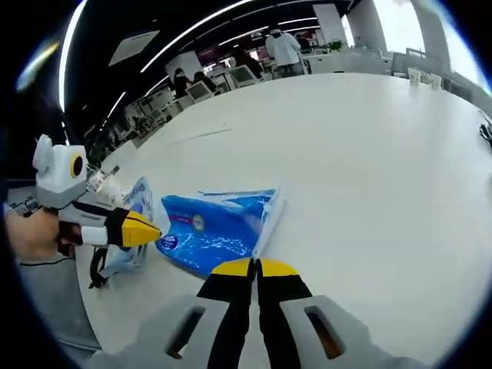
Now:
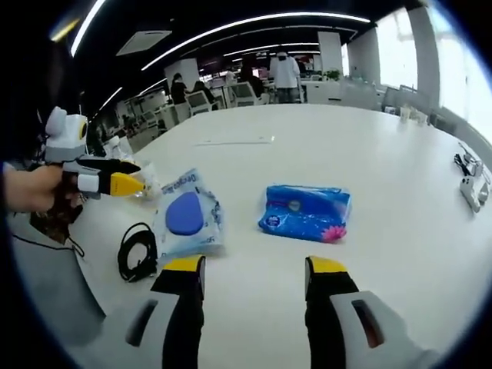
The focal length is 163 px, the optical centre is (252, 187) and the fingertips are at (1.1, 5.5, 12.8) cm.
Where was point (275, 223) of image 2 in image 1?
[171, 244]
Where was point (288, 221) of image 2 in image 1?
[188, 243]
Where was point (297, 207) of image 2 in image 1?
[200, 224]
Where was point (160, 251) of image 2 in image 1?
[106, 263]
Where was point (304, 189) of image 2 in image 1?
[214, 198]
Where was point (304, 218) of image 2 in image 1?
[206, 241]
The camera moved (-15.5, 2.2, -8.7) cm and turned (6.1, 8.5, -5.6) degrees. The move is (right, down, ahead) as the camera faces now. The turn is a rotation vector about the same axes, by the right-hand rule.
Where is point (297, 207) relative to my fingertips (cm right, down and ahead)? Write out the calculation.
In image 1: (200, 224)
Lens distortion: small
Without the rotation = (200, 224) rotated by (-6.1, -8.5, 5.6) degrees = (165, 239)
Parallax in x = 165 - 297 = -132 px
Pixels from centre = 165 - 252 = -87 px
Depth = (focal length · move right - pixels from centre · move ahead) / parallax = (163 · (-15.5) - (-87) · (-8.7)) / (-132) = (-2526.5 - 756.9) / (-132) = -3283.4 / (-132) = 24.9 cm
Right of the camera = (x - centre x) · depth / focal length = (297 - 252) · 24.9 / 163 = 6.9 cm
Down from the camera = (y - centre y) · depth / focal length = (207 - 187) · 24.9 / 163 = 3.1 cm
Offset = (right, down, depth) - fingertips = (6.9, 3.1, 24.9) - (1.1, 5.5, 12.8) = (5.8, -2.4, 12.1) cm
If I closed now, would that point be between the fingertips? no
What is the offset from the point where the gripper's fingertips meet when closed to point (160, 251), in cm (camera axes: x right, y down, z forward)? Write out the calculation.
In image 1: (106, 263)
Lens distortion: too large to triangulate
Estimated depth ≈ 20.8 cm
Right of the camera ≈ -14.4 cm
Down from the camera ≈ 10.0 cm
Offset = (right, down, depth) - fingertips = (-14.4, 10.0, 20.8) - (1.1, 5.5, 12.8) = (-15.5, 4.5, 8.0) cm
If I closed now, would that point be between the fingertips? no
